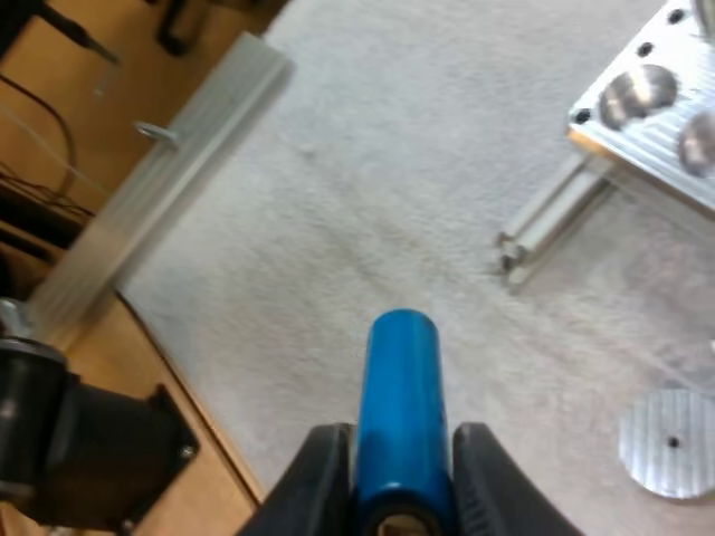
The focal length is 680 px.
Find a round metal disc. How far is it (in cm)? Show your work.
Position in the image: (666, 446)
Edges: (666, 390), (666, 496)
Apparent size = 496 - 390 = 106 px
Physical size ≈ 4.7 cm
Distance from the camera = focal length · physical size / apparent size = 680 · 4.7 / 106 = 30.2 cm
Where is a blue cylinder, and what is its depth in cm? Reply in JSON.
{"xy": [403, 451], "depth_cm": 10.2}
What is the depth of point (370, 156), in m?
0.52
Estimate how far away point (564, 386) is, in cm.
37.1
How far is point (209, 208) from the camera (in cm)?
60.2
